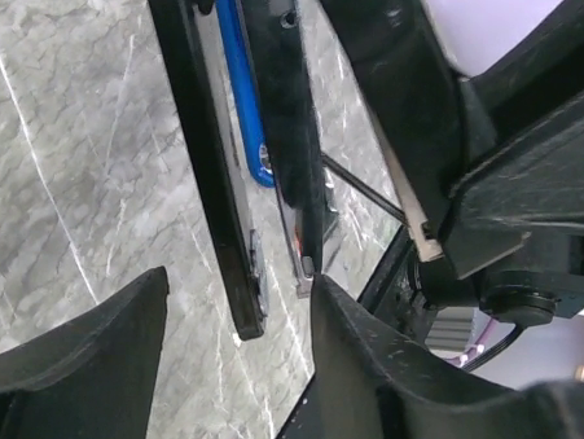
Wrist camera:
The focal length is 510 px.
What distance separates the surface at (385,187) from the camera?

Roughly 47.1 cm.

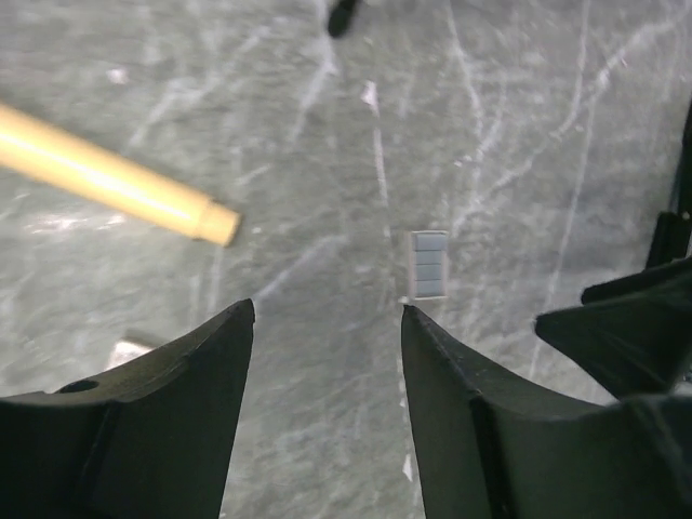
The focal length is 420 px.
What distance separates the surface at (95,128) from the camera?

Roughly 27.4 cm.

